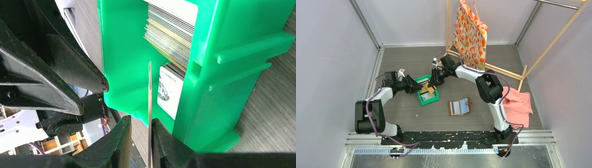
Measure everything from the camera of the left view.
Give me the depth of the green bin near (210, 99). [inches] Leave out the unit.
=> 4
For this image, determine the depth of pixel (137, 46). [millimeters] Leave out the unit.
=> 195
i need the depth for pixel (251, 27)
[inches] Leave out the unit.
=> 4
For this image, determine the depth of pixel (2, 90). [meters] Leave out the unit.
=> 0.17
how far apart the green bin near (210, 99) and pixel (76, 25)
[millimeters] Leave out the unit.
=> 496
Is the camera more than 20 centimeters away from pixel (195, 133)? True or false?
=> False.
